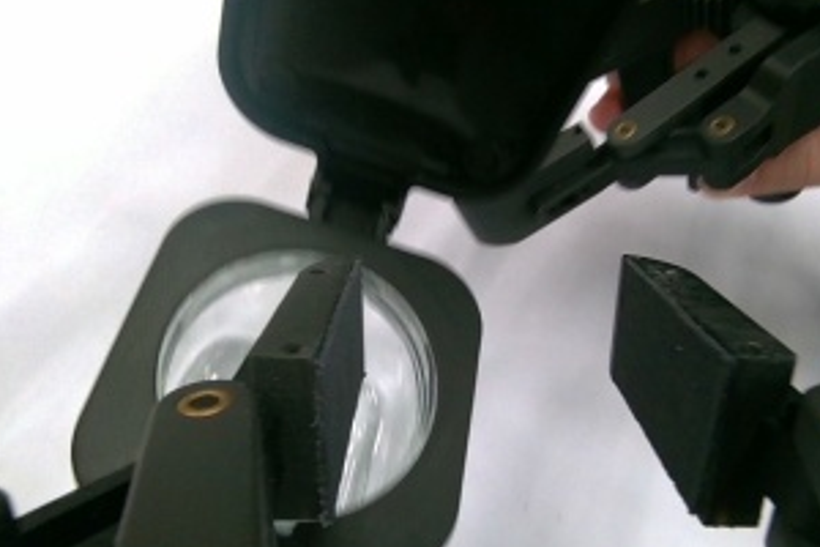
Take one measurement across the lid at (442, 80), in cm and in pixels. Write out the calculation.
Physical span ≈ 7.3 cm
Edge pixels: (225, 80), (586, 80)
Span in the image = 586 − 225 = 361 px
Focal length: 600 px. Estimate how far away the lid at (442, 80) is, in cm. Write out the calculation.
Depth = focal length × physical span ÷ span in the image = 600 × 7.3 ÷ 361 = 12.1 cm
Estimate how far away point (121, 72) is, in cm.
23.9
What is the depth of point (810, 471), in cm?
6.4
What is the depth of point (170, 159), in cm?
22.8
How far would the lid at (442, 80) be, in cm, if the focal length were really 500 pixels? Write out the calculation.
Depth = focal length × physical span ÷ span in the image = 500 × 7.3 ÷ 361 = 10.1 cm
